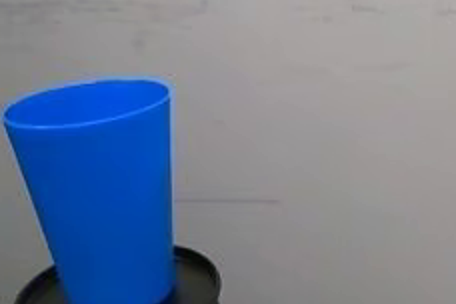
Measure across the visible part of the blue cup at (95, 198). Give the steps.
True span: about 5.0 cm
Edge pixels: (33, 200), (171, 197)
Span in the image = sqrt((171 - 33)^2 + (200 - 197)^2) = 138 px
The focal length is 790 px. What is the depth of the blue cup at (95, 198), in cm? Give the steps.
Depth = focal length * true span / span in the image = 790 * 5.0 / 138 = 28.6 cm
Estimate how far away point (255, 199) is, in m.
0.77
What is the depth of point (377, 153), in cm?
71.7
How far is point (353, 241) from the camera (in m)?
0.76
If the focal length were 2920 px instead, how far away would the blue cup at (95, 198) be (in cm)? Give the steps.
Depth = focal length * true span / span in the image = 2920 * 5.0 / 138 = 105.8 cm
